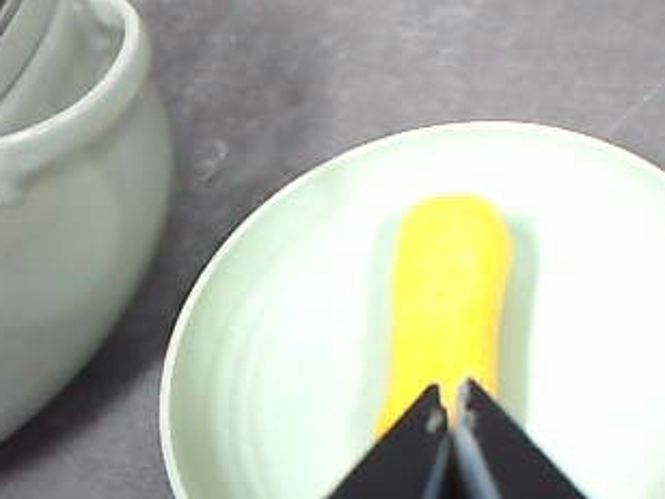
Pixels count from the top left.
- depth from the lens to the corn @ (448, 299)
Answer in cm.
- approximately 31.3 centimeters
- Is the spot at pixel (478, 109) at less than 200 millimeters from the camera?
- no
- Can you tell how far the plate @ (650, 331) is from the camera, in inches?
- approximately 12.8 inches
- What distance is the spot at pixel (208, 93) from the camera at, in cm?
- approximately 46.2 centimeters
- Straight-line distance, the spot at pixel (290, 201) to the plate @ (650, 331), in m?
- approximately 0.143 meters
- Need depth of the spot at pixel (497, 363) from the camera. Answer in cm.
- approximately 31.5 centimeters
